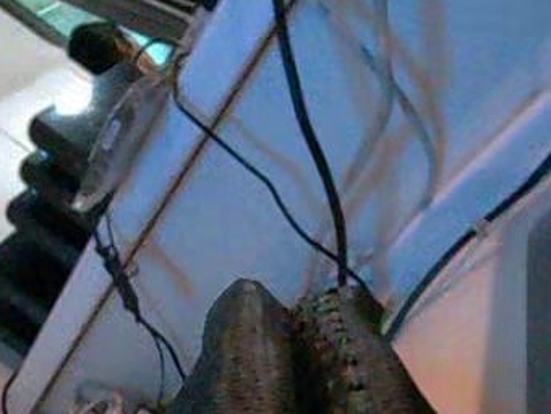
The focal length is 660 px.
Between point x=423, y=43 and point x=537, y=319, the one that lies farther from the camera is point x=423, y=43.
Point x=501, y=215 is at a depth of 43.5 cm.
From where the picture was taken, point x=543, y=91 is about 40.6 cm away.
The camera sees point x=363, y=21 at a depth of 40.3 cm.
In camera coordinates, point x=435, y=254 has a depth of 46.8 cm.
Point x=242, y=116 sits 46.2 cm from the camera.
